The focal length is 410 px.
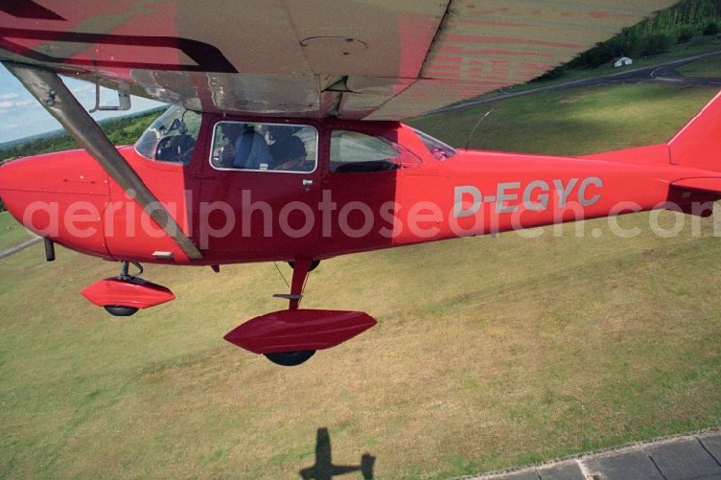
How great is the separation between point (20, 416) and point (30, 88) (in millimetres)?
5537

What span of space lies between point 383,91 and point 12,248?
628 inches

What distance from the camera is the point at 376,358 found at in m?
5.60

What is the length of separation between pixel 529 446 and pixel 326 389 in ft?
8.03

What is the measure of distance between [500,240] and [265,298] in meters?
4.92

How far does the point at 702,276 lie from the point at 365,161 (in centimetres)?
565

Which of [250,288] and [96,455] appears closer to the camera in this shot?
[96,455]

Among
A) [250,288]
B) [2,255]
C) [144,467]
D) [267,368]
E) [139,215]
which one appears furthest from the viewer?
[2,255]

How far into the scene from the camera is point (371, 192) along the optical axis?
154 inches

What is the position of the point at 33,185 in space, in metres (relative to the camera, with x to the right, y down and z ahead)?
(-2.91, -0.49, 3.81)

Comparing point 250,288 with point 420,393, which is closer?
point 420,393

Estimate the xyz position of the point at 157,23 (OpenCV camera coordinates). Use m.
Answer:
(-0.78, -0.84, 1.61)

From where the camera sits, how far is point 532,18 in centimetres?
154

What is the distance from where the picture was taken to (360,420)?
186 inches

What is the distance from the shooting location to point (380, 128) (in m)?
3.95

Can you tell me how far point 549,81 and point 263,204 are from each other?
33.6 metres

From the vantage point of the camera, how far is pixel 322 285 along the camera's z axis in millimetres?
7912

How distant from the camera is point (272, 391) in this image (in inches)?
213

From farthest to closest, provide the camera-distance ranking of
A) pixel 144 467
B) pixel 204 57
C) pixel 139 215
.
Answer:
pixel 144 467, pixel 139 215, pixel 204 57

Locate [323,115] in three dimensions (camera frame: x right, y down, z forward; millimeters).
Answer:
(-321, -1121, 3676)

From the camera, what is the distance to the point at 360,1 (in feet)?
4.33

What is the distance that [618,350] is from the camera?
494 cm

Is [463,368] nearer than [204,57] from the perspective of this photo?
No
